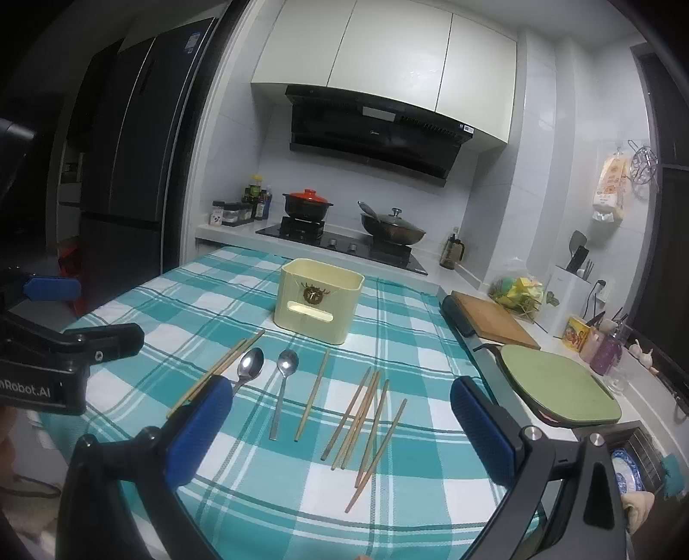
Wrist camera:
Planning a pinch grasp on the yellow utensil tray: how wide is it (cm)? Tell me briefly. Just about 15.8 cm.
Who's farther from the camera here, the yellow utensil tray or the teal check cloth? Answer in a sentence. The yellow utensil tray is further.
